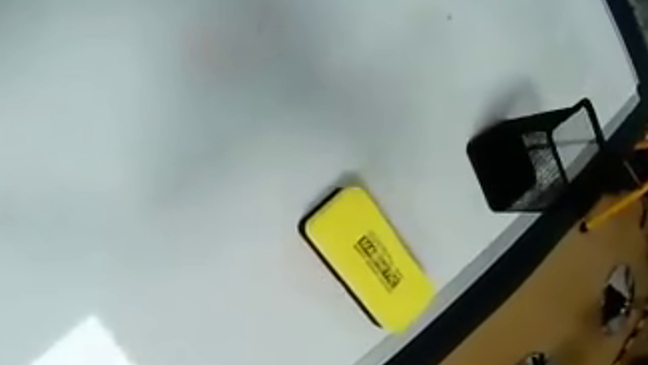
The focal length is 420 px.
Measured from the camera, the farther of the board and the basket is the basket.
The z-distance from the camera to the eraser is 11.5 in.
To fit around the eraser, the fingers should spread 2.1 in.
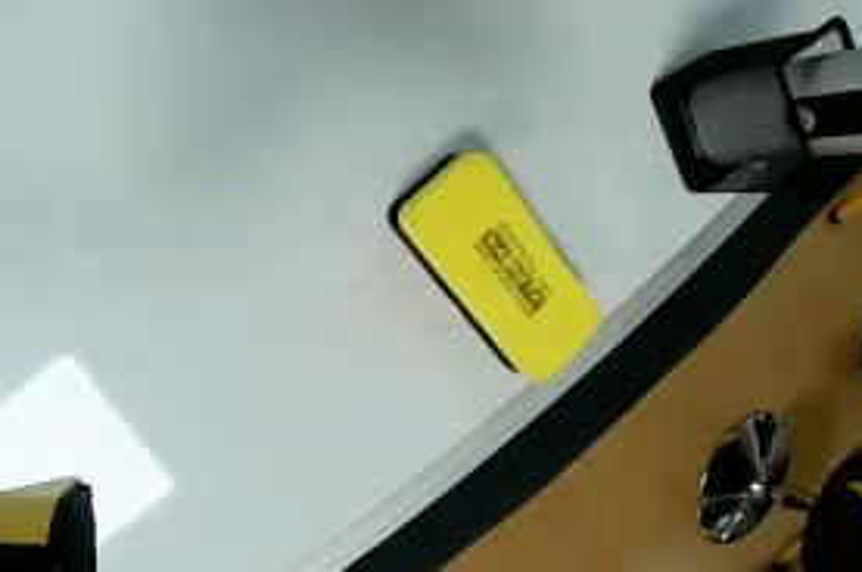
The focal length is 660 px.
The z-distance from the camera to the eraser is 11.5 in.
